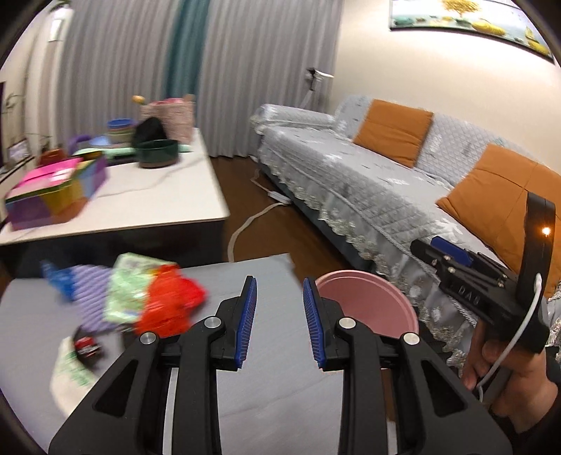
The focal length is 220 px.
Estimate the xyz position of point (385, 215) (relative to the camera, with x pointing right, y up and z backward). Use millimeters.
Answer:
(344, 43, -652)

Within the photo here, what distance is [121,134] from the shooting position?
58.4cm

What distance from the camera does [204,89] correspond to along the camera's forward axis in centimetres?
164.1

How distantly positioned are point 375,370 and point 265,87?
7.631 ft

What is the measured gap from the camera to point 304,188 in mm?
1094

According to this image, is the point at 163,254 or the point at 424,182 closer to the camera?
the point at 163,254

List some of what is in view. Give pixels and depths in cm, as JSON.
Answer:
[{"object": "grey table", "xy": [266, 402], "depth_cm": 19.7}]

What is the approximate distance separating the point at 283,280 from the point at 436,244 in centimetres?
26.3

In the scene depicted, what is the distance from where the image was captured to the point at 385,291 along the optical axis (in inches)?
17.98

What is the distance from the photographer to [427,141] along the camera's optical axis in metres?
1.019

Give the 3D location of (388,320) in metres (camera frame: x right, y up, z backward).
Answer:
(0.261, -0.223, -0.444)

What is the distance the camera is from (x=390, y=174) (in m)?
0.806

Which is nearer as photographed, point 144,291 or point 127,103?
point 144,291

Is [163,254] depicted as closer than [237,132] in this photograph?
Yes

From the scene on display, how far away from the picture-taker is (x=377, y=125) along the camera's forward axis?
1226 mm

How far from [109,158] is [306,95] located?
2.122 metres

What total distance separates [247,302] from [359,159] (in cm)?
102.3

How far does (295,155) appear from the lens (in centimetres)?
116.5
